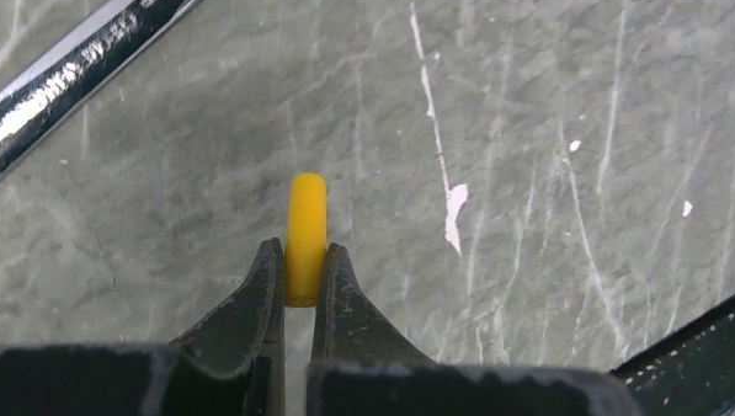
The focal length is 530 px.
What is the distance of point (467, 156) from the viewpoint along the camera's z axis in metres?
0.25

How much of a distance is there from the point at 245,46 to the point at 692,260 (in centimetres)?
30.4

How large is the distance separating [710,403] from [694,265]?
0.10m

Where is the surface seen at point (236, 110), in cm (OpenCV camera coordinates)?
(-4.9, -3.7, 19.6)

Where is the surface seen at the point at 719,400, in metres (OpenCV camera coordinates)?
(0.234, 0.128, 0.370)

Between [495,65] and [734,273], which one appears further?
[734,273]

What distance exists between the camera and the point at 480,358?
26.7 centimetres

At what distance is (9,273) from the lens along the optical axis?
165mm

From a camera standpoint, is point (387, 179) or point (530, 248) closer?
point (387, 179)

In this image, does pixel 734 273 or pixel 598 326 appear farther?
pixel 734 273

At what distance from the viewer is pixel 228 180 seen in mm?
197

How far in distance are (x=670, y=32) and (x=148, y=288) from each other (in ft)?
1.02

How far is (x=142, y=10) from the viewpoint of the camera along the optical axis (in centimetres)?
17.3

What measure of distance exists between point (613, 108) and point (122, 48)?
9.80 inches

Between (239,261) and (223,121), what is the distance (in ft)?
0.18

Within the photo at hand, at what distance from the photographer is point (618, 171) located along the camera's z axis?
302 mm

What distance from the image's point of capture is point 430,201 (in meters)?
0.24

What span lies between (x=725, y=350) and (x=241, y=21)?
37.2cm

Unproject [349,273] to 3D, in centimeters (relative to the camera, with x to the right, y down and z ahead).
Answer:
(-0.4, 1.4, 11.6)

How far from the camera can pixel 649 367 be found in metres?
0.33

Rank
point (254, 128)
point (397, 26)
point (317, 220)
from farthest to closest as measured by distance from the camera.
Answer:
point (397, 26)
point (254, 128)
point (317, 220)

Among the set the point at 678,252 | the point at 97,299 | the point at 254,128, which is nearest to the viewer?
the point at 97,299

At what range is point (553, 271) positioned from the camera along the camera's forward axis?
0.28 m
